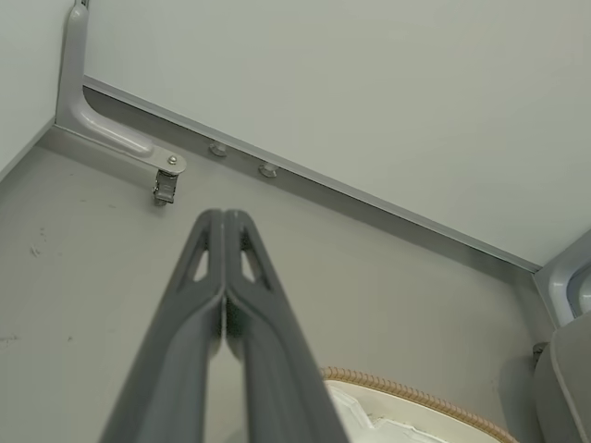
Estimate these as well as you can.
> Given the spot at pixel (337, 223) and the spot at pixel (252, 67), return the one farther from the camera. Reply in plain English.
Comparing the spot at pixel (337, 223) with the spot at pixel (252, 67), the object at greater depth is the spot at pixel (337, 223).
> Which one is more in the foreground, the spot at pixel (112, 311) or the spot at pixel (529, 63)? Reply in plain English.
Of the two, the spot at pixel (112, 311) and the spot at pixel (529, 63), the one nearest the camera is the spot at pixel (112, 311).
> Quick one: depth of the spot at pixel (574, 235) (inches)? Reply in plain English.
The camera sees the spot at pixel (574, 235) at a depth of 33.2 in.
> What's the 3D distance the spot at pixel (385, 189) to the spot at pixel (252, 67) (inches)? Reply in plain English.
Measured point to point, the spot at pixel (385, 189) and the spot at pixel (252, 67) are 12.0 in apart.
